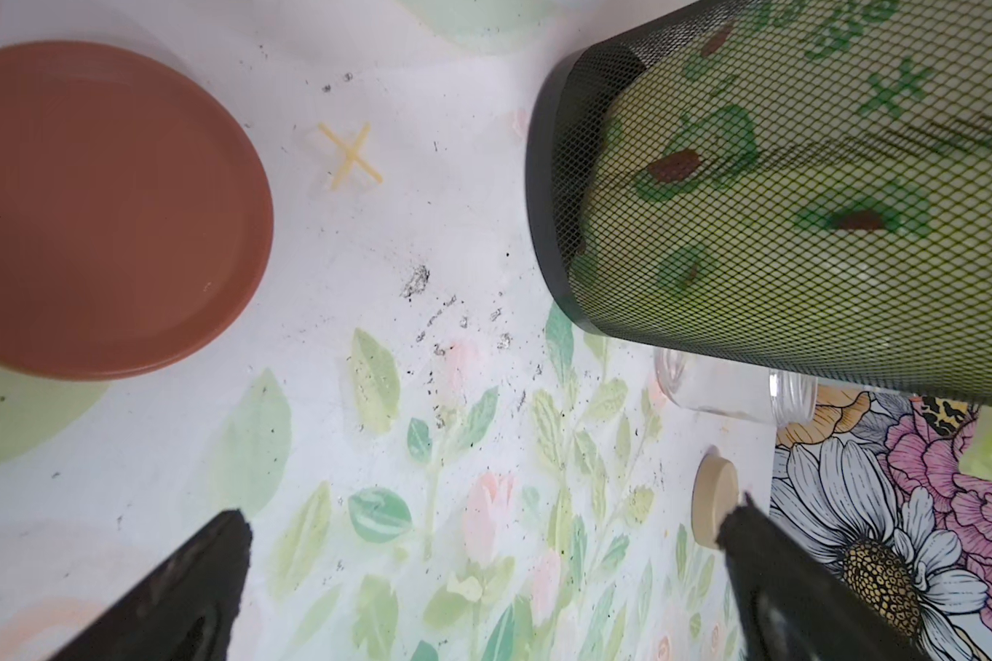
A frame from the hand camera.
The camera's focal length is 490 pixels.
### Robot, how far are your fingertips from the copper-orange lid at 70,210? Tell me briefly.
The straight-line distance between the gripper tips and the copper-orange lid at 70,210 is 121 millimeters.

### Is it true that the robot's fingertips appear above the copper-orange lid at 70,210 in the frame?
No.

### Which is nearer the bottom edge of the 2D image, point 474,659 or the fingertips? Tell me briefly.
Point 474,659 is closer to the bottom edge than the fingertips.

